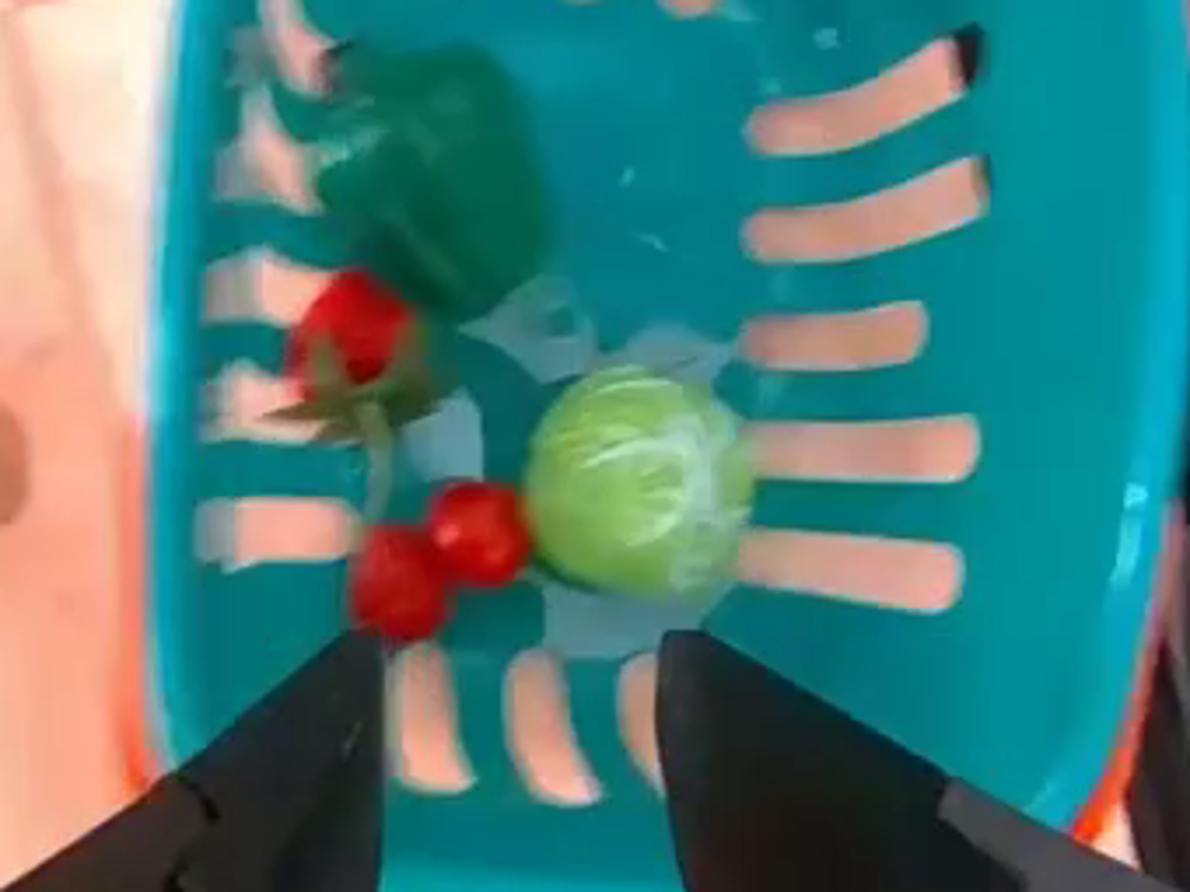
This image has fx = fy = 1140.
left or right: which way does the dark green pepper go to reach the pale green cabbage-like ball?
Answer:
right
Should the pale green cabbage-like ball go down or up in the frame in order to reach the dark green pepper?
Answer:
up
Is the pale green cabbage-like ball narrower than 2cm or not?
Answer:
nope
